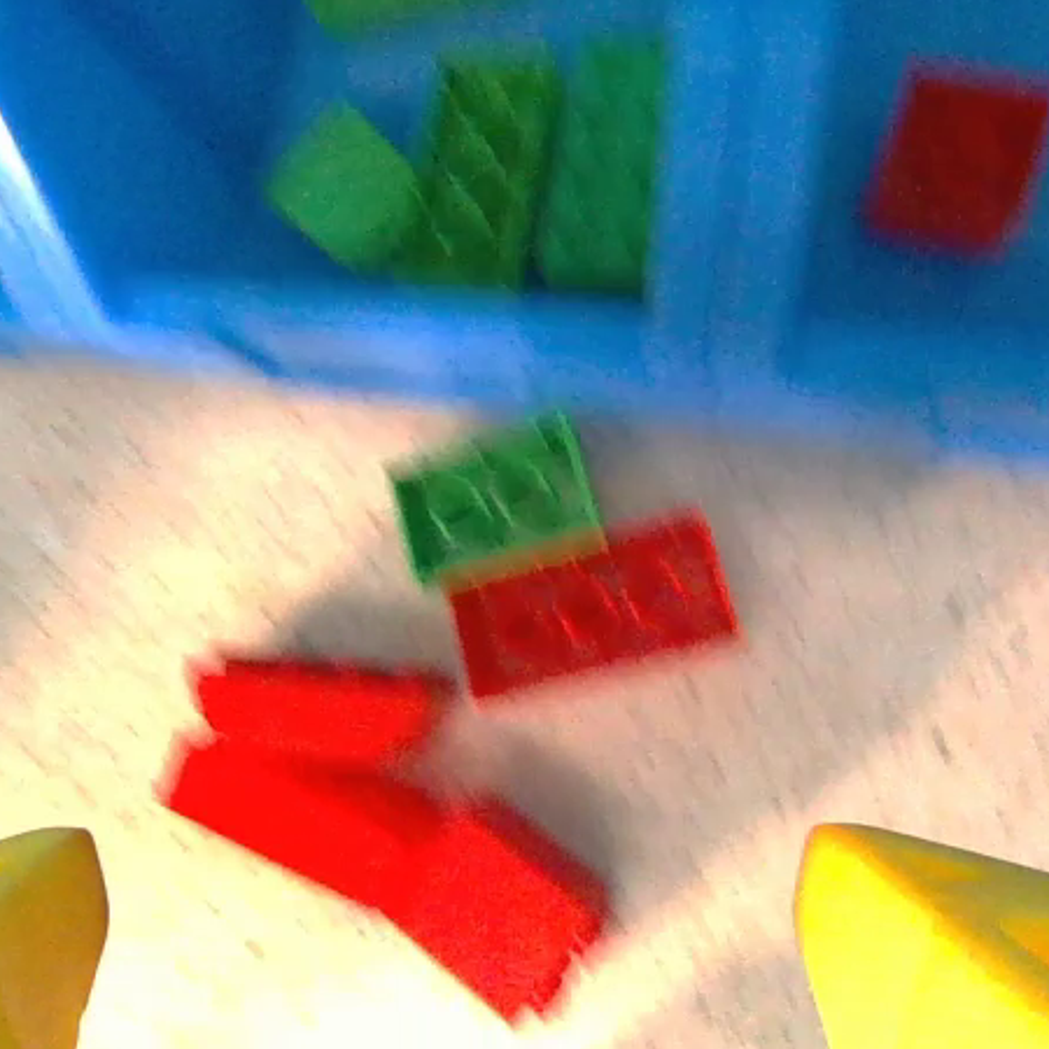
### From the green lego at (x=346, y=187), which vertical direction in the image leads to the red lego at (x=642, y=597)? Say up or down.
down

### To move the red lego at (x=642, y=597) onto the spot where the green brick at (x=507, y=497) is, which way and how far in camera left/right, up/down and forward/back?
left by 30 mm, up by 24 mm and forward by 12 mm

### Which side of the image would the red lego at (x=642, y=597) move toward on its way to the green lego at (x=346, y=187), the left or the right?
left

